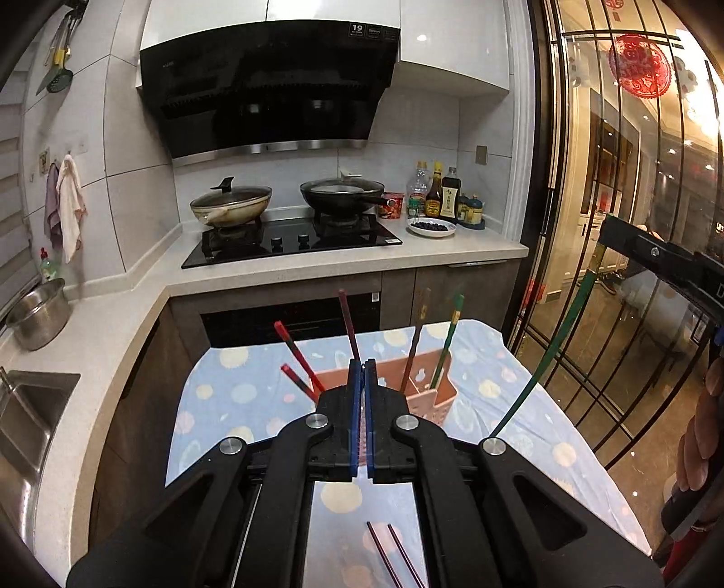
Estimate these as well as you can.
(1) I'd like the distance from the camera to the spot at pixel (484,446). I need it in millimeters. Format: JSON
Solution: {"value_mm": 64}
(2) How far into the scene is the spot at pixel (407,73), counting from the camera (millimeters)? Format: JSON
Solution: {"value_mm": 844}
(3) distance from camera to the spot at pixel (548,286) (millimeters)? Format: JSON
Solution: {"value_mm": 2025}
